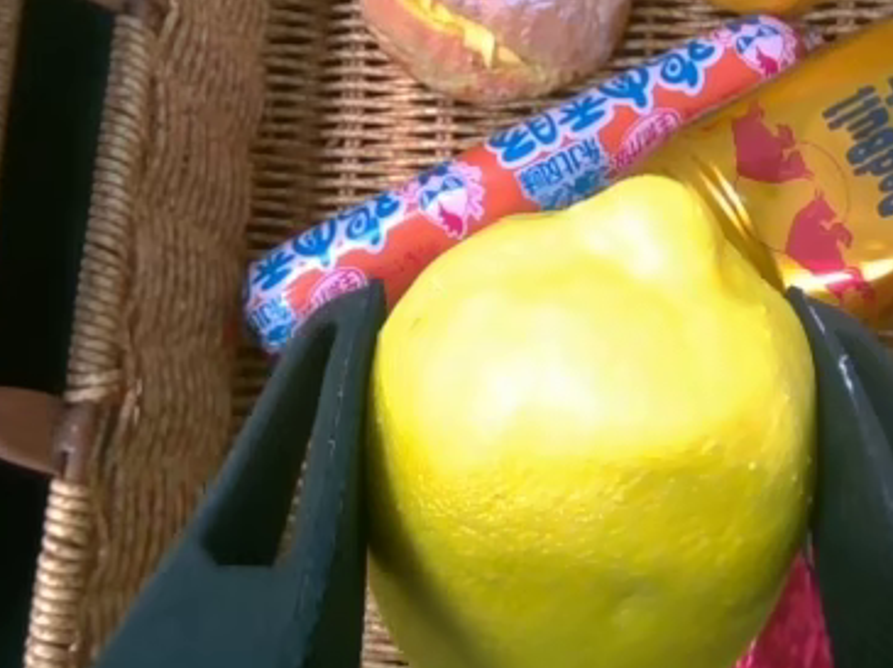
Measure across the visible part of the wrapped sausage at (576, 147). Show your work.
Real span ≈ 16.4 cm
Edges: (244, 317), (798, 35)
Apparent span = sqrt((798 - 244)^2 + (317 - 35)^2) = 622 px
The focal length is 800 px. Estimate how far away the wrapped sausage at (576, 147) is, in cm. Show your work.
Distance = focal length * real span / apparent span = 800 * 16.4 / 622 = 21.1 cm
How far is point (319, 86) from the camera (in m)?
0.25
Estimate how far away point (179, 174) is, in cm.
20.0
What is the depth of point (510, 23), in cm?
20.3
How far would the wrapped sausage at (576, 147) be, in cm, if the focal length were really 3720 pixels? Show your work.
Distance = focal length * real span / apparent span = 3720 * 16.4 / 622 = 98.1 cm
